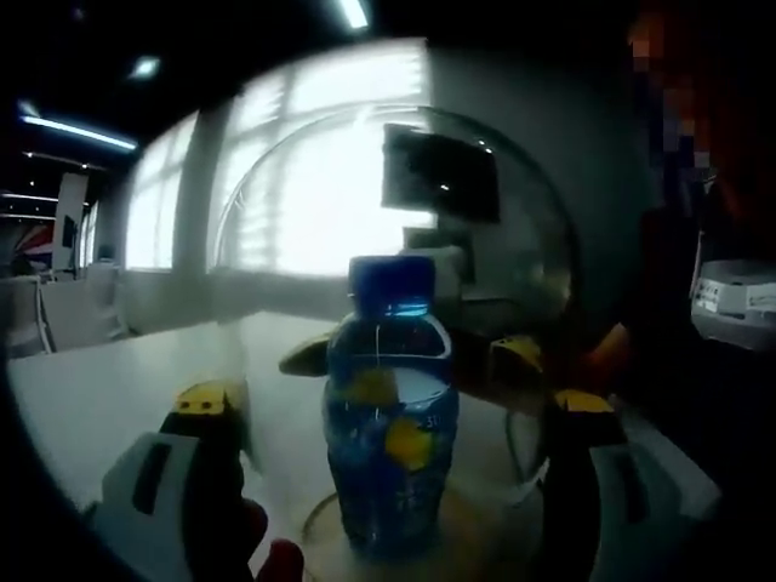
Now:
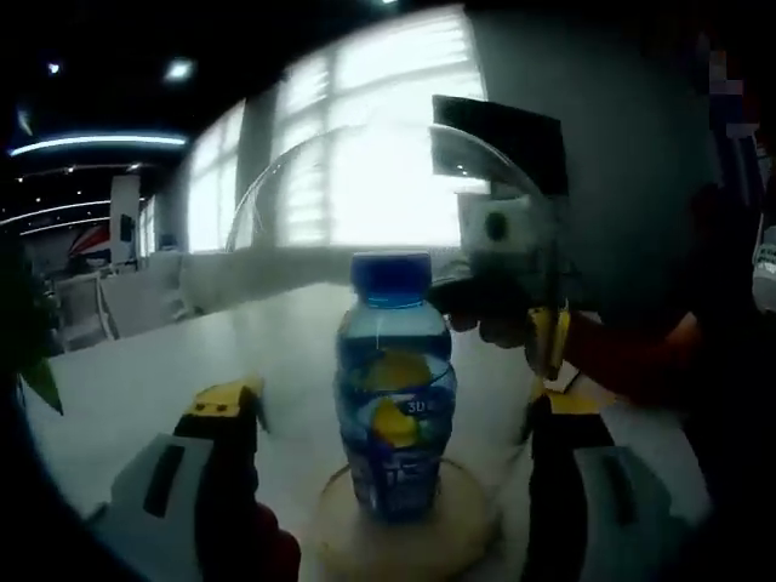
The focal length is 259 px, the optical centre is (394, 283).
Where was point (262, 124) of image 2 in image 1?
[211, 140]
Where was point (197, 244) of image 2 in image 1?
[133, 260]
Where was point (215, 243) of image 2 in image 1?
[151, 260]
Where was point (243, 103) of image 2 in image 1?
[196, 115]
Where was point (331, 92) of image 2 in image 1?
[283, 115]
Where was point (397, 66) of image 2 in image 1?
[351, 93]
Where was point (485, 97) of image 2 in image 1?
[433, 130]
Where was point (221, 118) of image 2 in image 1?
[173, 127]
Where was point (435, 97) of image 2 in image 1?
[387, 127]
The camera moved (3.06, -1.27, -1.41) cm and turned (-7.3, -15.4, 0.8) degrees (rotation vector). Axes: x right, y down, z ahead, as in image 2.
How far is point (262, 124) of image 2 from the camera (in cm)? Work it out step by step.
In image 1: (211, 140)
Lens distortion: too large to triangulate
Depth by eye ≈ 194.5 cm
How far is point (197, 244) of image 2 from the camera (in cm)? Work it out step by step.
In image 1: (133, 260)
Lens distortion: too large to triangulate
Depth by eye ≈ 283.5 cm
